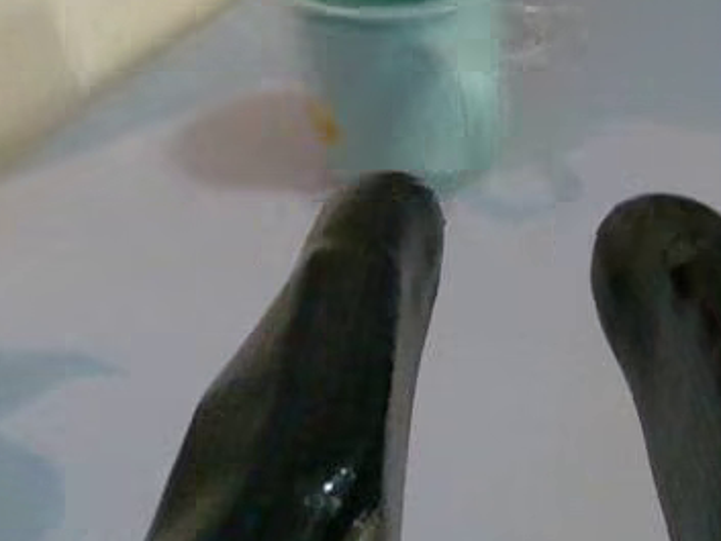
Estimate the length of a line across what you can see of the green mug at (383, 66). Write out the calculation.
Physical size ≈ 7.3 cm
Opposite edges: (307, 66), (503, 66)
Size in the image = 503 − 307 = 196 px
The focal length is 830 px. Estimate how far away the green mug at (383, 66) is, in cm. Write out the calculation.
Depth = focal length × physical size / size in the image = 830 × 7.3 / 196 = 30.9 cm
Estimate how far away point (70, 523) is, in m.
0.21
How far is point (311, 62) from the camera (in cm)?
31.0
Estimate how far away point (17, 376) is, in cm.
26.0
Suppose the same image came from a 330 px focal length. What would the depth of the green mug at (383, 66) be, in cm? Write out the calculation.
Depth = focal length × physical size / size in the image = 330 × 7.3 / 196 = 12.3 cm
